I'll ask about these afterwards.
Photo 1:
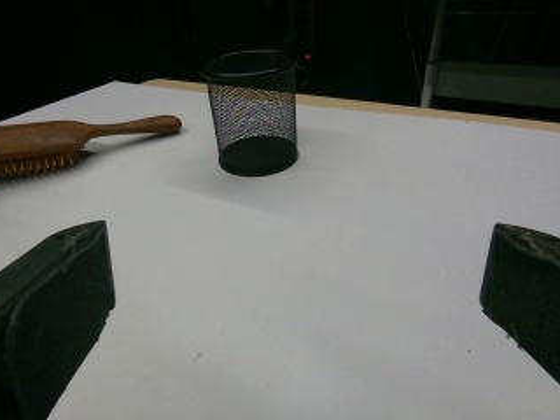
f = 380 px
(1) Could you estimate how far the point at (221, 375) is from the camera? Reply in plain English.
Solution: The camera is 19.5 centimetres from the point at (221, 375).
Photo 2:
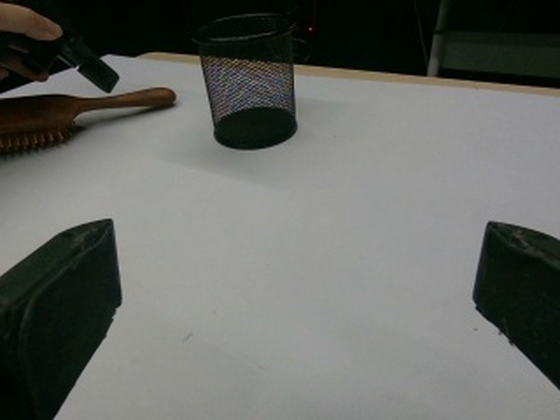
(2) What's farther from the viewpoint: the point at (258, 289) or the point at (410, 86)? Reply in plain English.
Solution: The more distant is the point at (410, 86).
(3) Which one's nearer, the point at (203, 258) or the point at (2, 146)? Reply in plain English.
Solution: It's the point at (203, 258).
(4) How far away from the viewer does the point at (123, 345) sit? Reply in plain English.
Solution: The camera is 19.3 centimetres from the point at (123, 345).
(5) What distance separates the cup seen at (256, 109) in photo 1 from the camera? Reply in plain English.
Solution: Close to 32.8 centimetres.
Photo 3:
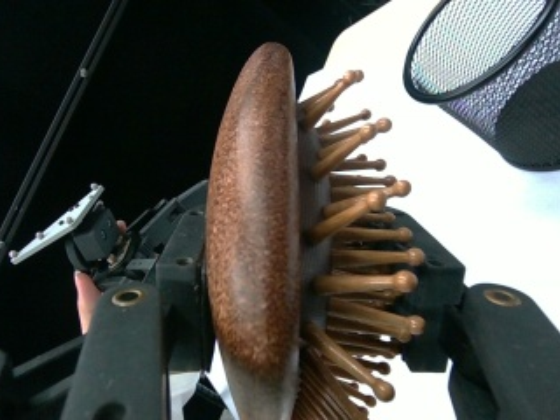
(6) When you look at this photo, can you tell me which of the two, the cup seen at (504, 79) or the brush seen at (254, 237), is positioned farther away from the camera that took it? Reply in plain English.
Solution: The cup is the farther one.
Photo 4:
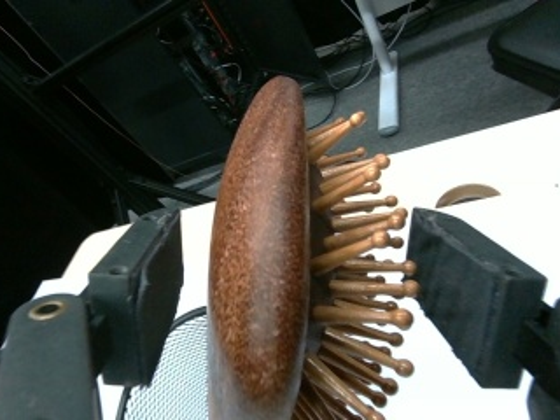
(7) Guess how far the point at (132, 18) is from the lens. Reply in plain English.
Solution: Roughly 124.5 centimetres from the viewpoint.
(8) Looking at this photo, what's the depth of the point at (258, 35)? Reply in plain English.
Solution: I'd say 170.8 centimetres.
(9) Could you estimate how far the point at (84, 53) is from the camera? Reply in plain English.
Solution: It's roughly 104.4 centimetres from the lens.
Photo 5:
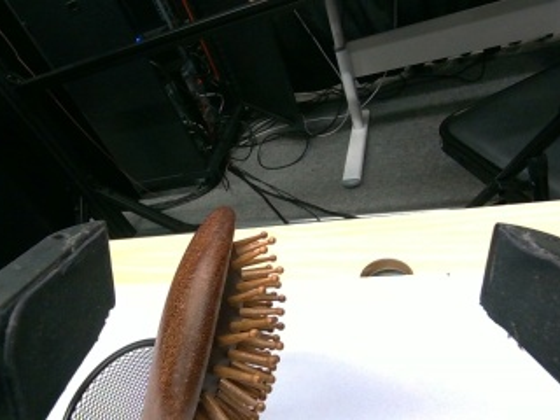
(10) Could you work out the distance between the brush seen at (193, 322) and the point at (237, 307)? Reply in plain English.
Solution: Looks like 1.9 centimetres.
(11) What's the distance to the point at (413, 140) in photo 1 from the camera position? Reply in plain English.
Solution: Looks like 40.8 centimetres.
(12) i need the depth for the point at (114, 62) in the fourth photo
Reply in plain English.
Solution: Its depth is about 135.3 centimetres.
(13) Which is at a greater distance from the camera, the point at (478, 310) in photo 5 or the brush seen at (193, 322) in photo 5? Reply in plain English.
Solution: The point at (478, 310) in photo 5.
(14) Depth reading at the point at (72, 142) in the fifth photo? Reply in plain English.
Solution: Approximately 140.1 centimetres.
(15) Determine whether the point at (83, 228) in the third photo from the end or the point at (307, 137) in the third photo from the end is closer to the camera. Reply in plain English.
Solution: Closer: the point at (307, 137) in the third photo from the end
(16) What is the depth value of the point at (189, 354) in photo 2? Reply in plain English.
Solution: About 18.7 centimetres.
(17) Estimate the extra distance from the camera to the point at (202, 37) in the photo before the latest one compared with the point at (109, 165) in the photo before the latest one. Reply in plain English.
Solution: 29.5 centimetres, approximately.
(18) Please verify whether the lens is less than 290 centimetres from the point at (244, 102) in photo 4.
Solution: Yes
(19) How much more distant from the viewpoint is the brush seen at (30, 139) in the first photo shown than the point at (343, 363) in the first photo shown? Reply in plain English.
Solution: Roughly 18.3 centimetres farther from the camera.
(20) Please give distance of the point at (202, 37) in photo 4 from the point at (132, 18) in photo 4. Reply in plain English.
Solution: It's about 49.9 centimetres.
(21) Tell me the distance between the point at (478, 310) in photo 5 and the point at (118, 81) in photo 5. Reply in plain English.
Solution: I'd say 146.5 centimetres.
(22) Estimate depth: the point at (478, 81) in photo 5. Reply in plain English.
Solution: Estimated at 166.2 centimetres.
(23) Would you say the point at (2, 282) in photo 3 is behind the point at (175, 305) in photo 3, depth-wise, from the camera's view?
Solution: Yes
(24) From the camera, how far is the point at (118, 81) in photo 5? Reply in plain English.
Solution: Roughly 140.7 centimetres.
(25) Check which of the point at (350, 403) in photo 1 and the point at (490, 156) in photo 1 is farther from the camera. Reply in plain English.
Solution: Looks like the point at (490, 156) in photo 1.
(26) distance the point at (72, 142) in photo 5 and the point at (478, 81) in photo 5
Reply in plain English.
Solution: About 168.3 centimetres.
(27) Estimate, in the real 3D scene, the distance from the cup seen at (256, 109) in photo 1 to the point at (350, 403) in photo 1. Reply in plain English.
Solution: roughly 23.8 centimetres
